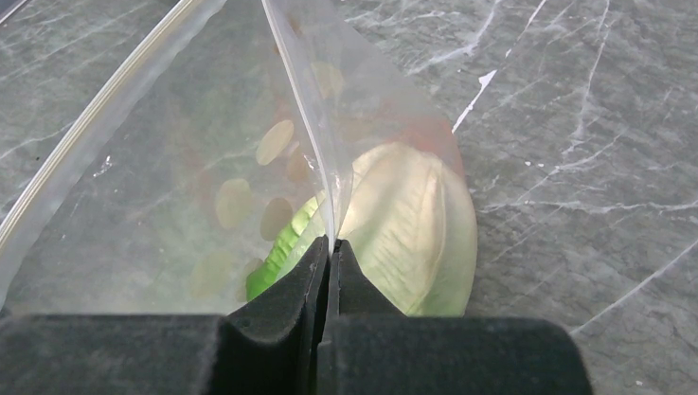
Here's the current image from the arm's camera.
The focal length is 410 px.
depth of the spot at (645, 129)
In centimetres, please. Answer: The camera is 35.3 cm from the spot at (645, 129).
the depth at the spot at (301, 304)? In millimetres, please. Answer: Approximately 86 mm.
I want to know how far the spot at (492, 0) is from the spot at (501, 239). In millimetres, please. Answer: I get 250 mm.
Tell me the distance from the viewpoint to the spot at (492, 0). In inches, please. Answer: It's roughly 16.4 in from the lens.
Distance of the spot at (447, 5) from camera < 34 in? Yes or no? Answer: yes
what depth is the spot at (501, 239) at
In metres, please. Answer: I'd estimate 0.332 m.
